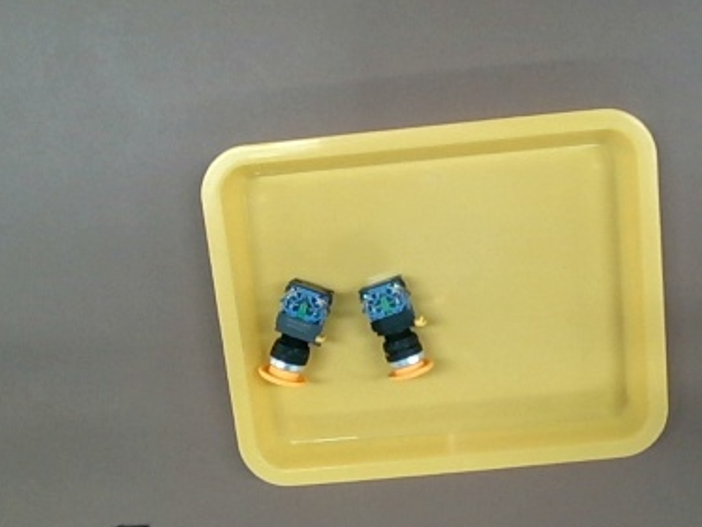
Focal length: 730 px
The z-distance from the camera to the yellow tray near [517, 225] is 558 mm.
From the image, the width of the yellow tray near [517, 225] is estimated at 334 mm.
